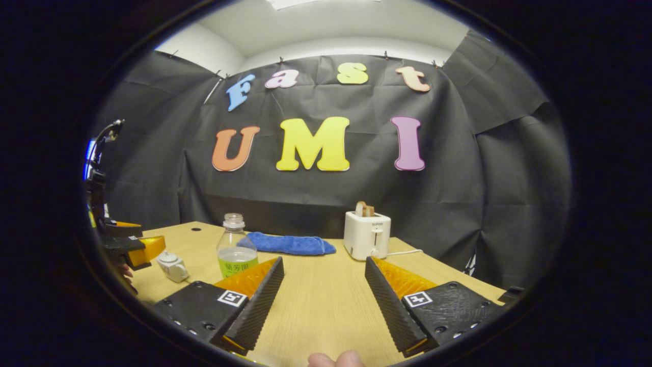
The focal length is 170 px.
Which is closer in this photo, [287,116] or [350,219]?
[350,219]

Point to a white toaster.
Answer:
[367,235]

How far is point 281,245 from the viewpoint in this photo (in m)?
0.563

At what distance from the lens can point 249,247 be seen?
0.203m

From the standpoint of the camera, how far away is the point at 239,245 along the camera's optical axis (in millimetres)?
193

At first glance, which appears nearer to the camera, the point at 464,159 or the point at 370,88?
the point at 464,159

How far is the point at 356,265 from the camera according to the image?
0.449 m

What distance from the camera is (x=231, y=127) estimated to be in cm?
88.0

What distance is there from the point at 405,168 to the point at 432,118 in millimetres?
398

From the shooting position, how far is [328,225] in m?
0.731

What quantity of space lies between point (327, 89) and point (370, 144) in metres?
0.514

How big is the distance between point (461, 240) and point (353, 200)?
640 mm

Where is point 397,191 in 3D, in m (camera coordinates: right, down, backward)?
(0.314, 0.022, -0.681)

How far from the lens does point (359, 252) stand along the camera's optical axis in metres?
0.476

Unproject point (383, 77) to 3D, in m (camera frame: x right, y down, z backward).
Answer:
(0.371, -0.818, -0.791)

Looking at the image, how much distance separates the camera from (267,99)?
88.9 cm

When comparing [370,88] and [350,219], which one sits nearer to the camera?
[350,219]

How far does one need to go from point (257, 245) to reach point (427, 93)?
1.277 meters
